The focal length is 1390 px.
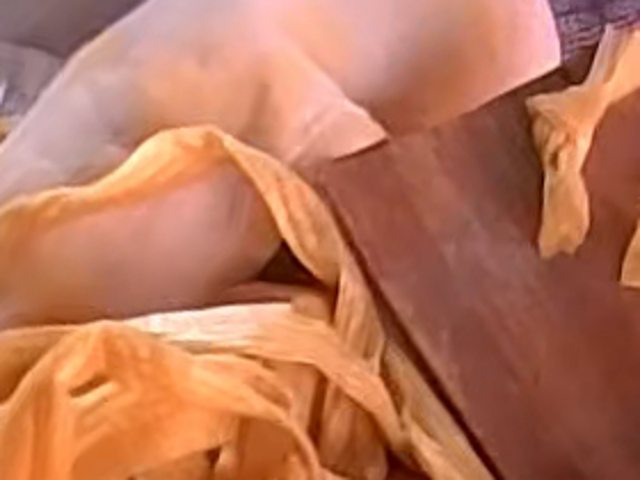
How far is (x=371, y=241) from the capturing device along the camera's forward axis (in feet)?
1.412

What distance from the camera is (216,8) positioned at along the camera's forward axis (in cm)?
48.0

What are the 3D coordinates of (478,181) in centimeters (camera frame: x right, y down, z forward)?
(5.1, -1.9, 44.2)

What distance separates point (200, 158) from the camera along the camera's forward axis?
44.8cm

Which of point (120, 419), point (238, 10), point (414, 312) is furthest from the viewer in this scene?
point (238, 10)

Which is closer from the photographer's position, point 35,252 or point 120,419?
point 120,419

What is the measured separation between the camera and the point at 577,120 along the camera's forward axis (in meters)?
0.433

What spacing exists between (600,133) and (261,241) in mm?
116

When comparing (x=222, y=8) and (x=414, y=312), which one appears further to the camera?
(x=222, y=8)

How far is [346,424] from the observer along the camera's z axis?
41.7cm

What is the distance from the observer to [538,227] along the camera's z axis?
0.429 meters

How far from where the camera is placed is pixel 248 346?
389mm

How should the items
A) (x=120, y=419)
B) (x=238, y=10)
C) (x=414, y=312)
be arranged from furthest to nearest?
1. (x=238, y=10)
2. (x=414, y=312)
3. (x=120, y=419)

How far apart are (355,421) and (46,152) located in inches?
5.60

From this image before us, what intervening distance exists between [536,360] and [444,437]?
0.037 metres

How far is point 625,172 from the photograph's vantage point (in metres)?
0.440

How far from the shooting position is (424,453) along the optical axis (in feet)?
1.317

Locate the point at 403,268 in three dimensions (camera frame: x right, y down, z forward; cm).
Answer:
(2.6, 0.9, 42.9)

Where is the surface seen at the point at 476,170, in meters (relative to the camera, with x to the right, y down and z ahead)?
(0.050, -0.022, 0.443)

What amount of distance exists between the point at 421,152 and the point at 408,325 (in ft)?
0.200

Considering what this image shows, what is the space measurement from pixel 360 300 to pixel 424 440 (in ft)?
0.161

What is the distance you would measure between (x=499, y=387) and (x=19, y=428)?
137mm

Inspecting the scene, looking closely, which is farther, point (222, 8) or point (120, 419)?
point (222, 8)
